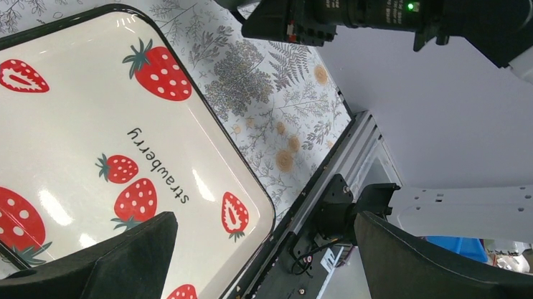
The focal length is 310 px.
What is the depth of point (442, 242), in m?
0.75
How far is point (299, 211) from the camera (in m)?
0.53
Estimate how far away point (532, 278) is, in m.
0.06
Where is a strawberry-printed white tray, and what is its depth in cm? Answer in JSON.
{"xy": [100, 150], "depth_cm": 33.0}
